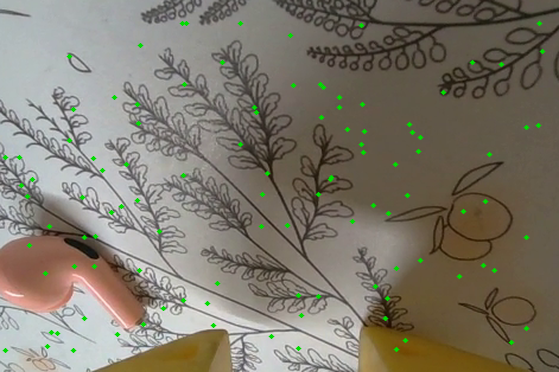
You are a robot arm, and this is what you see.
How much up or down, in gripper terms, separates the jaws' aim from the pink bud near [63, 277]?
1.2 cm up
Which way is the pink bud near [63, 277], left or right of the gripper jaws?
left
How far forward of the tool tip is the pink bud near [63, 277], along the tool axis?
0.8 cm
